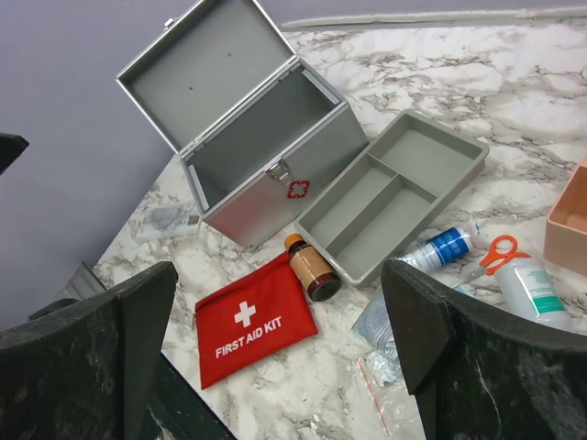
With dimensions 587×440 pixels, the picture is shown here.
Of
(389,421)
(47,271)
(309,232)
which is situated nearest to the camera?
(389,421)

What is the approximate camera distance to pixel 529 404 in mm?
61

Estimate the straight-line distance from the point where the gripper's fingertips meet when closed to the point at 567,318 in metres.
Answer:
0.304

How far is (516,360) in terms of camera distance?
62 millimetres

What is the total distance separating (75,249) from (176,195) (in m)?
0.266

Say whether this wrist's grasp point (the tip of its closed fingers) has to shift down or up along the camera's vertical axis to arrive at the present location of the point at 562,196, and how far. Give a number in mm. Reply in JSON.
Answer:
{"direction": "up", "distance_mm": 40}

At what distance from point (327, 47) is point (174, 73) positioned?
0.327 meters

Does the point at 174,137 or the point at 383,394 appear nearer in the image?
the point at 383,394

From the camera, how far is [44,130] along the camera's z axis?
2.254 feet

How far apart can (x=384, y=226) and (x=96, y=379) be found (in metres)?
0.433

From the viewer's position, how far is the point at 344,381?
16.46 inches

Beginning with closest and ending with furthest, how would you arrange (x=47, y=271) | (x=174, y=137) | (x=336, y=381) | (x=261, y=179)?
(x=336, y=381), (x=261, y=179), (x=174, y=137), (x=47, y=271)

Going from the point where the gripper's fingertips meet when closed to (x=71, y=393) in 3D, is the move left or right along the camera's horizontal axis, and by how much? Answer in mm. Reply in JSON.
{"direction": "left", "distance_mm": 42}

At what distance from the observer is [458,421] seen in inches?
3.32

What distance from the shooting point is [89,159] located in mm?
750

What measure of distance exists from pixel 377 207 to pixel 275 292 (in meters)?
0.181

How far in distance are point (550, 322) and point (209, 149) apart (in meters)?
0.508

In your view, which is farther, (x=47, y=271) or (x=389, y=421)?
(x=47, y=271)

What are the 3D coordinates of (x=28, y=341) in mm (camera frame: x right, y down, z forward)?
(-51, 23, 69)

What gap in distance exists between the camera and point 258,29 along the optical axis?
58.7 cm

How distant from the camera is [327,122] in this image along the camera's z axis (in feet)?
1.531

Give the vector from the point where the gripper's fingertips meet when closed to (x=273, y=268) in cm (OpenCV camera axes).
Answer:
(-2.4, 4.8, 36.7)

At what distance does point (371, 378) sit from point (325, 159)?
0.287m

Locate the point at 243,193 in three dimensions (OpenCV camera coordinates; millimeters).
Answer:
(-70, -38, 488)

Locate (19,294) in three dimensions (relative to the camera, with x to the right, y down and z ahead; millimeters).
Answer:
(-574, 152, 743)

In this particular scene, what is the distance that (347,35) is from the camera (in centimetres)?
73.1

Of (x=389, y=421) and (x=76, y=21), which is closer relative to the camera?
(x=389, y=421)
